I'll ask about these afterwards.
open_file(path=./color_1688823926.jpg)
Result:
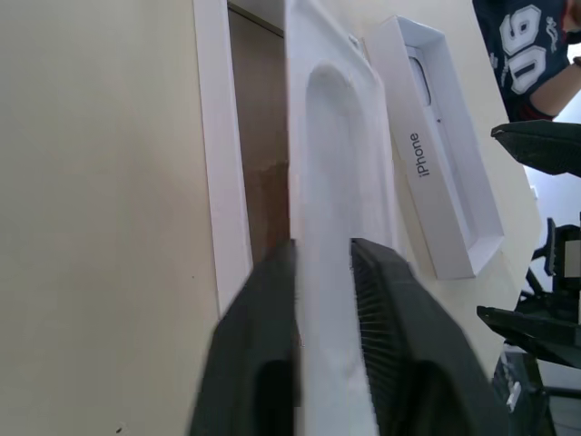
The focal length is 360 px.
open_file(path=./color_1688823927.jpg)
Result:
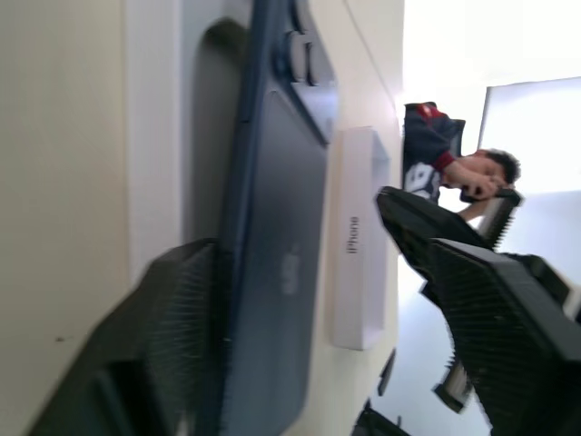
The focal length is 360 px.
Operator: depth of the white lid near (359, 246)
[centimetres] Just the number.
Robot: 33.1
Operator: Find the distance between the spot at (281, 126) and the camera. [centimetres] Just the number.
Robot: 12.5
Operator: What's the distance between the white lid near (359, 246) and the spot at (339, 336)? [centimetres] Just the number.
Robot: 8.7
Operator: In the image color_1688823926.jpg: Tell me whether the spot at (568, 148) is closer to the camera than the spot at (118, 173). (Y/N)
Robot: N.
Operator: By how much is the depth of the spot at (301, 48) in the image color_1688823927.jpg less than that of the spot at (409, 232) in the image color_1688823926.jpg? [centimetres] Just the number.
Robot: 13.7
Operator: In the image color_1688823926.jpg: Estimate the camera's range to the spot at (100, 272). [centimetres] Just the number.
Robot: 11.2
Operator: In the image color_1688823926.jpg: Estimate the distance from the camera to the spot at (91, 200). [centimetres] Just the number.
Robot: 11.4
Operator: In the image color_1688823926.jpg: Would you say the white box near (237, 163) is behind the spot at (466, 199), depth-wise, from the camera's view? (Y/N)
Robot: N.
